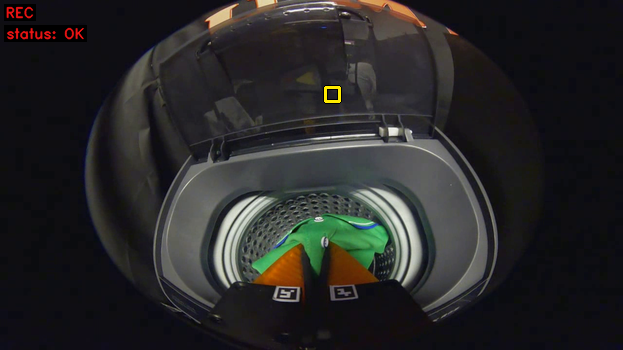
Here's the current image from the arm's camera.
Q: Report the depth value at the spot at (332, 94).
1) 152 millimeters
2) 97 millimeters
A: 1)
